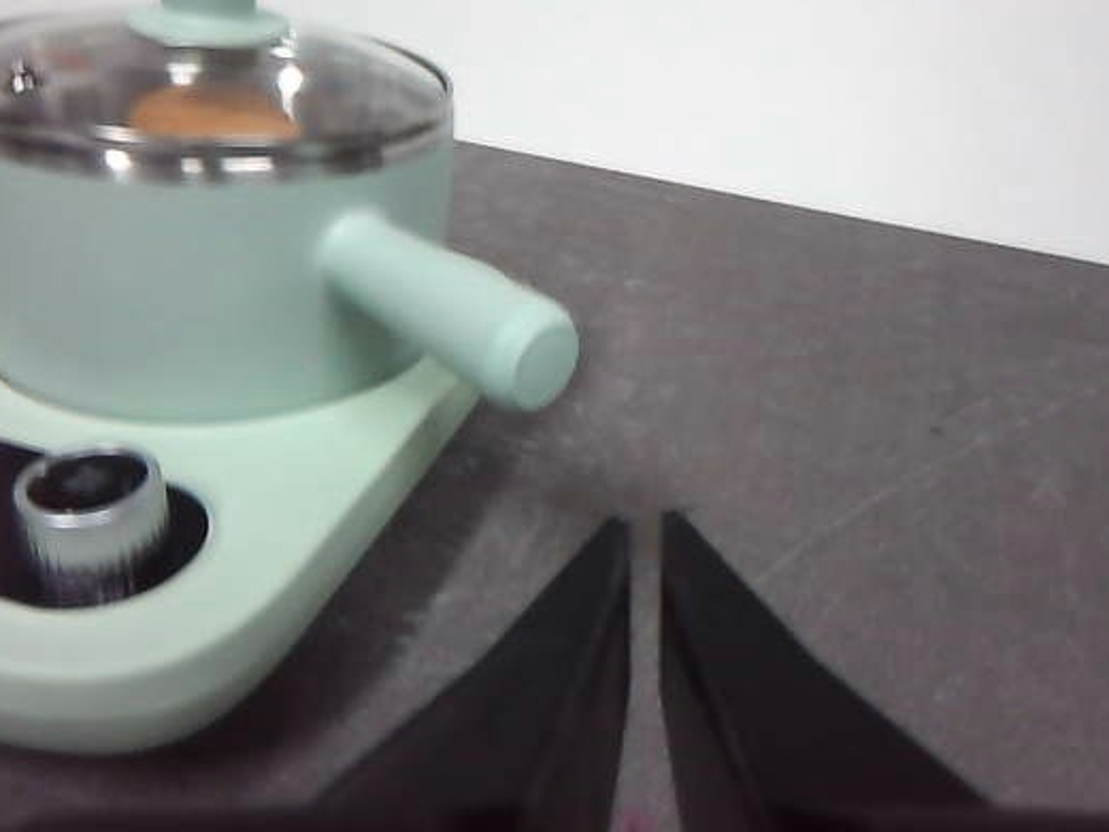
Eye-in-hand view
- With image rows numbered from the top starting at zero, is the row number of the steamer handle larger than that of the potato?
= yes
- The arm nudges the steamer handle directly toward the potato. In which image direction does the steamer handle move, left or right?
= left
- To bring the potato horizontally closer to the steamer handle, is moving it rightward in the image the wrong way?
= no
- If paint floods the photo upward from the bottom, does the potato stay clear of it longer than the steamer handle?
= yes
